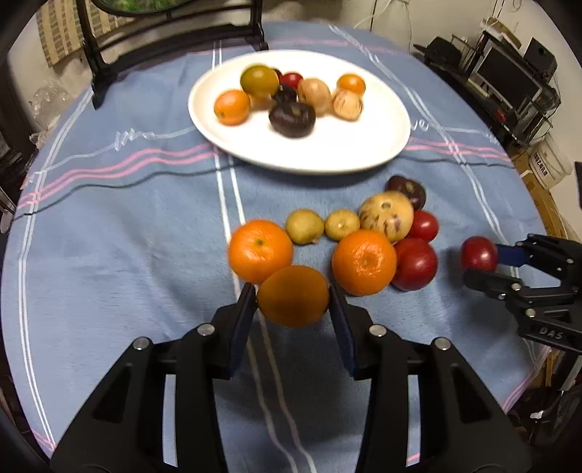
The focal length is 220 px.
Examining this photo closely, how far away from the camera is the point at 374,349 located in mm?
68

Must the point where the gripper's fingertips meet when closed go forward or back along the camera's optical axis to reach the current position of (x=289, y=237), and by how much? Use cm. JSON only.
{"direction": "forward", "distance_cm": 3.3}

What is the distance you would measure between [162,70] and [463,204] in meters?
0.527

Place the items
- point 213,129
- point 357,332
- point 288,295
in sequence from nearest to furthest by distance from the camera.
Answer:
point 357,332 → point 288,295 → point 213,129

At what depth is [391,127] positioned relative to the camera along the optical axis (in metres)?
0.221

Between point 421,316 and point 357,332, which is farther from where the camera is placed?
point 421,316

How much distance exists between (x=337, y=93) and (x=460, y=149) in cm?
20.6

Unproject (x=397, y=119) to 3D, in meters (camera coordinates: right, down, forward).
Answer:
(0.128, -0.133, 0.221)

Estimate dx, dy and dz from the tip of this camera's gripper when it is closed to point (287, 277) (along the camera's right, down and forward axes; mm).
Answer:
(-2, -10, -16)

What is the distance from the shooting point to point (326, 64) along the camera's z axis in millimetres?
266

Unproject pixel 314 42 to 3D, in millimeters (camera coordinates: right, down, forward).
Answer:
(49, -401, 348)

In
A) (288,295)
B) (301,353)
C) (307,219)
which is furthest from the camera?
(307,219)

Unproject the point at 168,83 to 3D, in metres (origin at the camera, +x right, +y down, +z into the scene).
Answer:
(-0.193, -0.233, 0.259)

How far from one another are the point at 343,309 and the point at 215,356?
0.188 ft

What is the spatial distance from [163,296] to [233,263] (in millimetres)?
64

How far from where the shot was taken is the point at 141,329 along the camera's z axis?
128 mm

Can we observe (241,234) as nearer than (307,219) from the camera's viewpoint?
Yes

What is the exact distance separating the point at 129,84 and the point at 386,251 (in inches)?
18.92

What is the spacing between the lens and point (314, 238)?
163 mm

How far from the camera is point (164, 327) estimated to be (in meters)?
0.132

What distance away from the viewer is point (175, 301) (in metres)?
0.141

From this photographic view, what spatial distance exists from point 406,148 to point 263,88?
17.6 centimetres

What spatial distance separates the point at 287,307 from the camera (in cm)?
10.8

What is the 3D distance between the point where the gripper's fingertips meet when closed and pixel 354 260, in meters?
0.044

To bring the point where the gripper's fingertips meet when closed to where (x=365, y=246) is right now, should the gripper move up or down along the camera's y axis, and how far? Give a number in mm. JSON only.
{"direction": "up", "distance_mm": 25}

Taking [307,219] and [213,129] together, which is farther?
[213,129]

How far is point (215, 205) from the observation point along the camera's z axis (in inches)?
7.02
